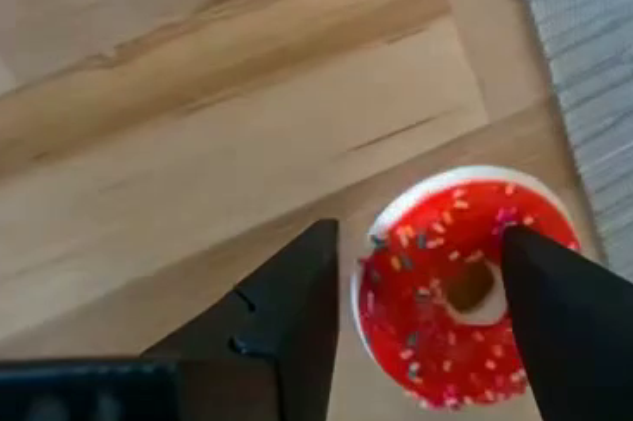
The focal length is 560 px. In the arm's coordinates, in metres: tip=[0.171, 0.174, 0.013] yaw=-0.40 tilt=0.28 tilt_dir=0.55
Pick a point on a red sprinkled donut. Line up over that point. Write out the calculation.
Red sprinkled donut: pixel (452, 287)
Going straight down, the gripper lands at: (430, 246)
Error right in the image ≈ 0.005 m
Error up in the image ≈ -0.010 m
Image right, in the arm's axes = (cos(yaw), sin(yaw)) = (cos(-0.40), sin(-0.40)) = (0.921, -0.389)
Image up, in the arm's axes = (-sin(yaw), cos(yaw)) = (0.389, 0.921)
Move = error right × image right + error up × image up = 0.005 × (0.921, -0.389) + (-0.010) × (0.389, 0.921) = (0.001, -0.011) m
Goal = tip + move = (0.171, 0.174) + (0.001, -0.011) = (0.172, 0.163) m
Distance to move = √(0.001² + (-0.011)²) = 0.011 m
Lined up to begin with (within 0.02 m)? 0.011 < 0.02, so yes
